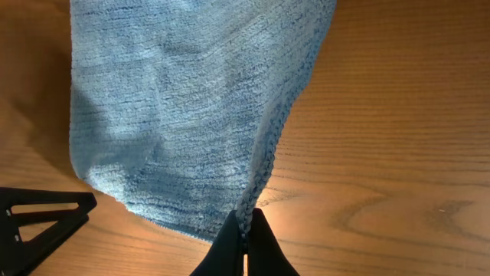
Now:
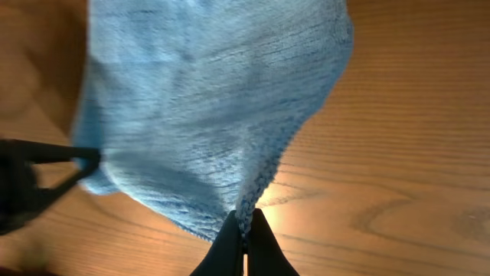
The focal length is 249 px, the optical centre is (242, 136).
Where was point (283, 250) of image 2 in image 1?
hidden
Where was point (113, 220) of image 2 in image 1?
[92, 230]
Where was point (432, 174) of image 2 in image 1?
[404, 171]
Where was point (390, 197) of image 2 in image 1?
[366, 195]
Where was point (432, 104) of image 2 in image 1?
[401, 105]
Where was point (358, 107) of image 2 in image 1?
[333, 109]
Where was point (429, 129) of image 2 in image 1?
[399, 129]
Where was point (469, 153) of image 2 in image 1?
[437, 150]
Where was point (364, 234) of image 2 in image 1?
[344, 232]
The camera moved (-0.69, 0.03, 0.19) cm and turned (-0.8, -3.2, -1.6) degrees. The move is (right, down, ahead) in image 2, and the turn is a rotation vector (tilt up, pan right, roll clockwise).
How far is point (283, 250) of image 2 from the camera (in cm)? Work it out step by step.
In image 1: hidden, so can't triangulate
Depth by eye ≈ 28.3 cm
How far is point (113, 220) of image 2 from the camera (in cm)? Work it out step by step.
In image 1: (92, 230)
Lens distortion: small
Without the rotation = (92, 230) rotated by (0.8, 3.2, 1.6) degrees = (109, 219)
Parallax in x = 109 - 113 = -4 px, too small to triangulate
Depth by eye ≈ 32.3 cm
